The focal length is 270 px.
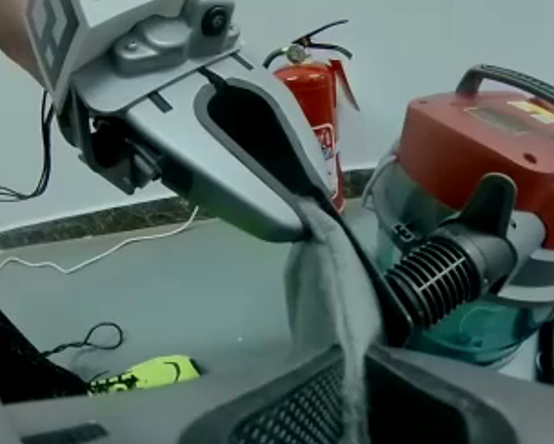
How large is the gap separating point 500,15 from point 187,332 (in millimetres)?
1029

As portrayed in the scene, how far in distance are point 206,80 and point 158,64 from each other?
0.088ft

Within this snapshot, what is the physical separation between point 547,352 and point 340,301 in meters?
0.562

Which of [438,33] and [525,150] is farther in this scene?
[438,33]

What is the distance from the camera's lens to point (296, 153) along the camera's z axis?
0.155 metres

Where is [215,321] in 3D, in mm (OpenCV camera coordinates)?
(-140, 215, 599)

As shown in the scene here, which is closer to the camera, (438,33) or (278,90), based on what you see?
(278,90)

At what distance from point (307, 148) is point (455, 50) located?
2.042 ft

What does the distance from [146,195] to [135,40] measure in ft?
2.555

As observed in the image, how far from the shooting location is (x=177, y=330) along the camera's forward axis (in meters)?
0.601

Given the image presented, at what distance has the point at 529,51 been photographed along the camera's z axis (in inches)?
17.16

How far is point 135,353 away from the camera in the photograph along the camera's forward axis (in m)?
0.577

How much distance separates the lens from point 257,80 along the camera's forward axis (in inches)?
6.21

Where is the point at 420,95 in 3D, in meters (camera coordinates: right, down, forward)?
(0.342, -0.319, 0.571)

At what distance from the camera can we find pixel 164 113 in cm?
12.1

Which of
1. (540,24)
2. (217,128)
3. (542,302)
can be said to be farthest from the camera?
(540,24)

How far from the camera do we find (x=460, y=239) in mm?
155

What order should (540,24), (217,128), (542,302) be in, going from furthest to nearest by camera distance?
1. (540,24)
2. (542,302)
3. (217,128)

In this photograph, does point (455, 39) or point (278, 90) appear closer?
point (278, 90)

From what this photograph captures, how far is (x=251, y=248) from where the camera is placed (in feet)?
2.408

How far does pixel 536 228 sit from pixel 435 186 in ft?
0.305

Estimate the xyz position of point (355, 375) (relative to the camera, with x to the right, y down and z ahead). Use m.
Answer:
(0.028, 0.060, 0.095)

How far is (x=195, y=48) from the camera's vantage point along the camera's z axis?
0.133 meters
